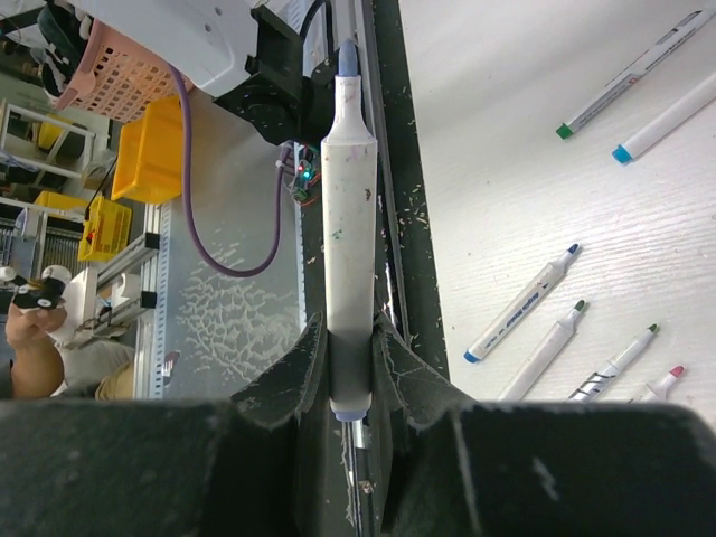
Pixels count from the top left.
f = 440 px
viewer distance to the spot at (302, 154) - 51.5 cm
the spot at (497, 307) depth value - 32.4 cm
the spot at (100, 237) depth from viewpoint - 304.5 cm
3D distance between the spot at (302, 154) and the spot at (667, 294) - 39.0 cm
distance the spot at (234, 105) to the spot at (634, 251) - 32.7 cm
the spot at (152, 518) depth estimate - 3.0 cm
